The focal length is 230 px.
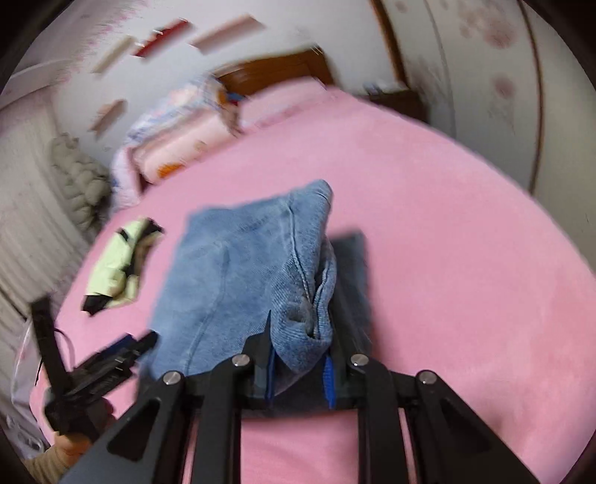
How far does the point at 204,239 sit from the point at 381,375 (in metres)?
0.207

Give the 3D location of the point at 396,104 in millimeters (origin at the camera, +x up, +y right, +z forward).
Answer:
(1021, 652, 1167)

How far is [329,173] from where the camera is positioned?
1.505 feet

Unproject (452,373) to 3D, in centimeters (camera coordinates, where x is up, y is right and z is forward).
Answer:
(-9.9, 13.0, 14.2)

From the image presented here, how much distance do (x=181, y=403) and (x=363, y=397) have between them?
2.22 inches

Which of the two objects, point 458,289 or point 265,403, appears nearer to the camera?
point 265,403

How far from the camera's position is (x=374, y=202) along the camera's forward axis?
340 millimetres

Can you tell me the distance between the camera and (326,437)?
14.4 cm

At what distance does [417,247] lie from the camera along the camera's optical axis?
0.249 metres

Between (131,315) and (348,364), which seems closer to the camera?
(348,364)

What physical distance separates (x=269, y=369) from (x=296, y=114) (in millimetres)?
1304

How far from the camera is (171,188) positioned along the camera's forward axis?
920 millimetres

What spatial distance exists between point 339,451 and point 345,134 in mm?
712

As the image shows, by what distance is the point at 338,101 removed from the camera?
3.336 ft

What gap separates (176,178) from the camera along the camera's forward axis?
41.07 inches

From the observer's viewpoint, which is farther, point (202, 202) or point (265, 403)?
point (202, 202)

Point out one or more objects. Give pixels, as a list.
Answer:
- jeans (238, 276)

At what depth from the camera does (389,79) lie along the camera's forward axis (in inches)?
52.59
